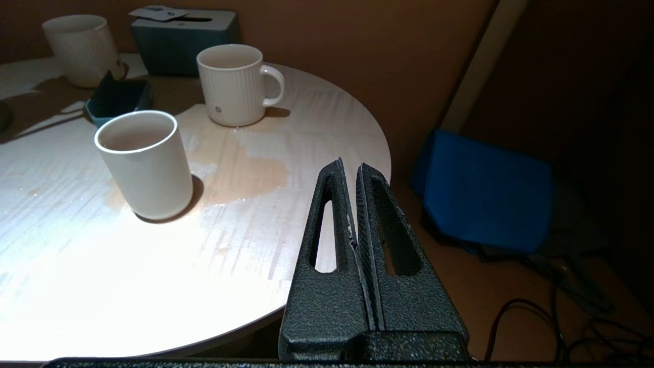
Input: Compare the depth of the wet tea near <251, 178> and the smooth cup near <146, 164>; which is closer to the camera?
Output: the smooth cup
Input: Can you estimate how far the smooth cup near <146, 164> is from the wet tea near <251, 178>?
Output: about 13.7 cm
